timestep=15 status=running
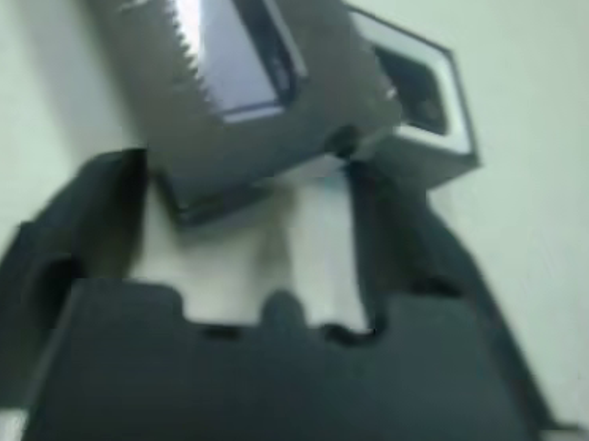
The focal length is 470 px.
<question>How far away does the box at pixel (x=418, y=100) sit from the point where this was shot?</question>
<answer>15.4 cm</answer>
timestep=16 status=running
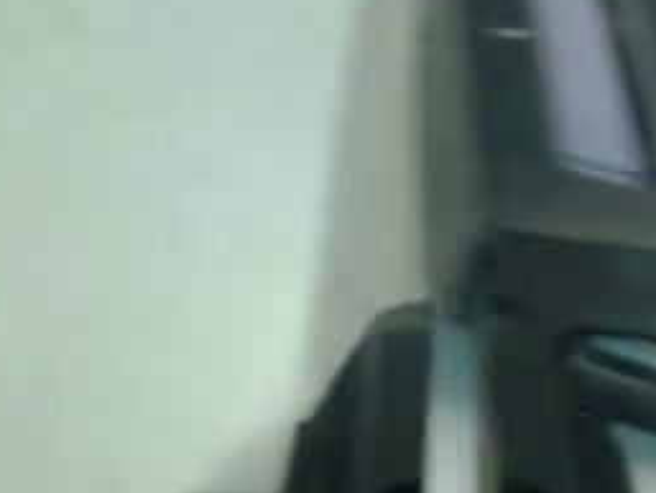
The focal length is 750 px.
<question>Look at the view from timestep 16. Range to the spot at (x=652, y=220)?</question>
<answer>12.0 cm</answer>
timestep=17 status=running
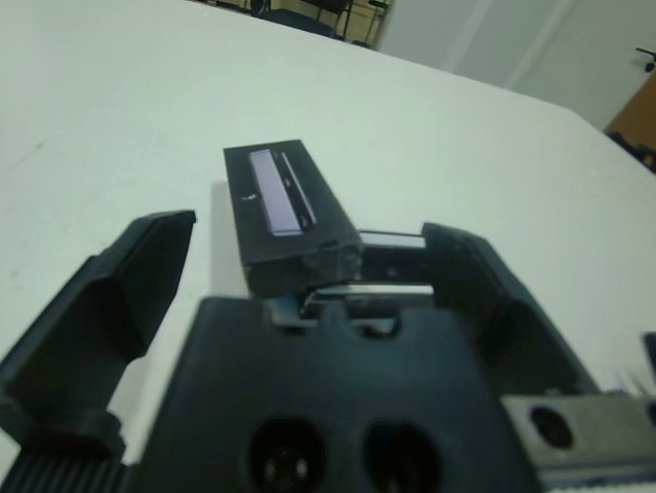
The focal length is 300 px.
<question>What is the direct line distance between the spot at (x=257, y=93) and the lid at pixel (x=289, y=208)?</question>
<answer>22.7 cm</answer>
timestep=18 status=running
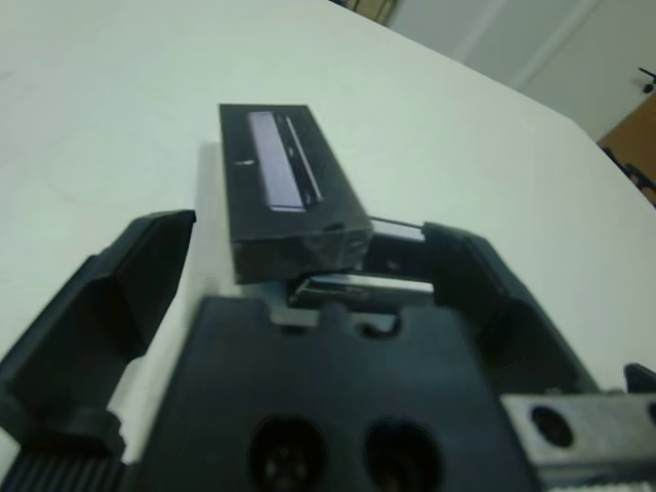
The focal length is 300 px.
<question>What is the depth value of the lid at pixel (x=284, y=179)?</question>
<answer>13.1 cm</answer>
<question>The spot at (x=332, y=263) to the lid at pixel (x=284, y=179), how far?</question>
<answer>4.2 cm</answer>
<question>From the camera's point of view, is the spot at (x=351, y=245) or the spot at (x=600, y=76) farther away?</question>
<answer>the spot at (x=600, y=76)</answer>
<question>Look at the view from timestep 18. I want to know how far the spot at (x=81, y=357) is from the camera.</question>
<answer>6.3 cm</answer>
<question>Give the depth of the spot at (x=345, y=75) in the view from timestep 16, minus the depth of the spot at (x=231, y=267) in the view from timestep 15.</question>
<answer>4.8 cm</answer>
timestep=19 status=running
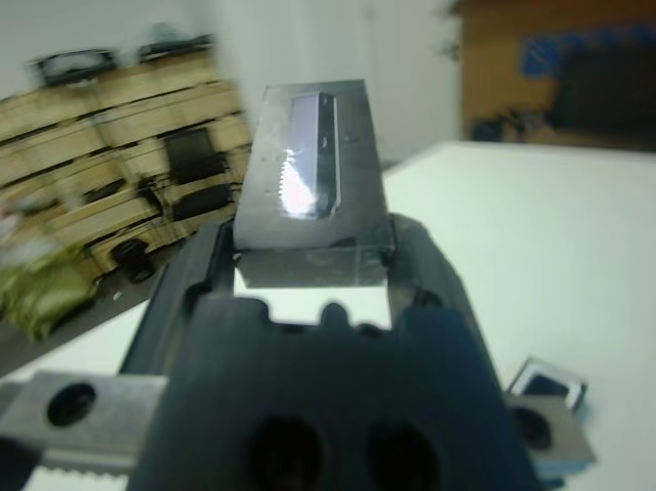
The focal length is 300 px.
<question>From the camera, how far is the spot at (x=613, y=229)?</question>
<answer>43.8 cm</answer>
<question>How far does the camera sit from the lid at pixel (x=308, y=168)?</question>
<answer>11.6 cm</answer>
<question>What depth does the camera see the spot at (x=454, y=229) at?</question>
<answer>54.4 cm</answer>
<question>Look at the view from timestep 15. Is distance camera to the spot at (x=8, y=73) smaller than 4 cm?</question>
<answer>no</answer>
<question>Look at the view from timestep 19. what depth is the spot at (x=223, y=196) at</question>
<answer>231.5 cm</answer>
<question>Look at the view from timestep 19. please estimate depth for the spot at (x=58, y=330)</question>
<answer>198.3 cm</answer>
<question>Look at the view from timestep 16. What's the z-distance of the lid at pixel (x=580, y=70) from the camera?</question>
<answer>14.1 cm</answer>
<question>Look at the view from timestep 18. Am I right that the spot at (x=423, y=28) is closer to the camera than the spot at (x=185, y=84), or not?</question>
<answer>no</answer>
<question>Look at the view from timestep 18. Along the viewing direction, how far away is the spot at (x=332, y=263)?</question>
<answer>12.4 cm</answer>
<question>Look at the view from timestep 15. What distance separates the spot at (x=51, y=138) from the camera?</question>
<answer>10.3 cm</answer>
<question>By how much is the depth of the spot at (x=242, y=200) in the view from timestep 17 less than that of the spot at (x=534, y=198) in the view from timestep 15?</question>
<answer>5.8 cm</answer>
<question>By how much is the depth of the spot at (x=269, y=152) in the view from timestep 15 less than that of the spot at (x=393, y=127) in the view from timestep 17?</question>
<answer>26.1 cm</answer>
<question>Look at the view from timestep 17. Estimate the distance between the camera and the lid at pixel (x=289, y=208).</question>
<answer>15.3 cm</answer>
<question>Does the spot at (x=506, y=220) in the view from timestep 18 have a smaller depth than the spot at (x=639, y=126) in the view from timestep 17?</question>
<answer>yes</answer>
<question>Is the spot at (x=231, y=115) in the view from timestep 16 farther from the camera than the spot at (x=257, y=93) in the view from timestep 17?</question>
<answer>no</answer>
